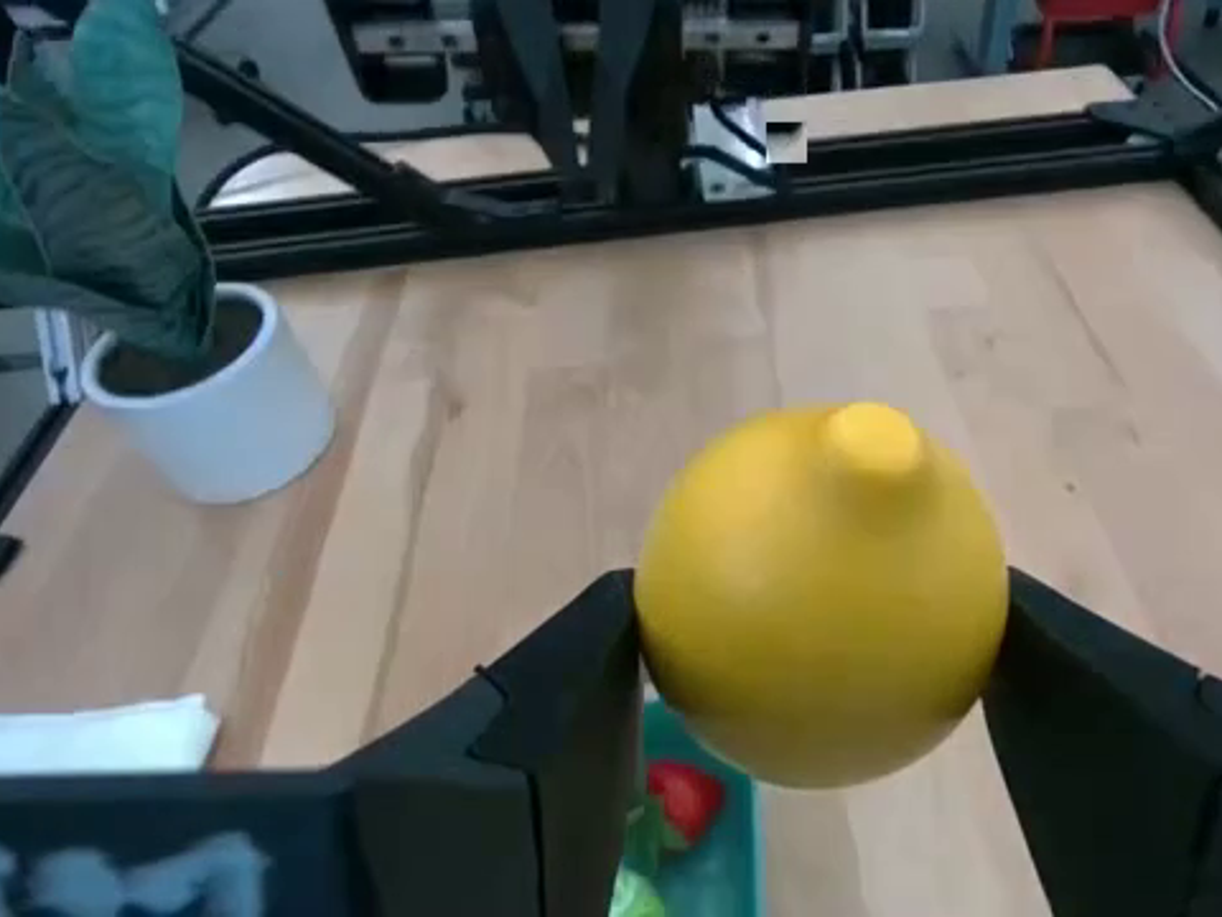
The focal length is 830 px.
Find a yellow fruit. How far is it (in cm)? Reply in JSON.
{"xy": [818, 571], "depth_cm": 8.1}
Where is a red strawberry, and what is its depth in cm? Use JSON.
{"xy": [683, 788], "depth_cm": 28.3}
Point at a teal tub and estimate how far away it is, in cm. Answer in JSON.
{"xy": [711, 877], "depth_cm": 28.6}
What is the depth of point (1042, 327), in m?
0.476
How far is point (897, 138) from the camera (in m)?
0.597
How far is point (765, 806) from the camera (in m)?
0.307
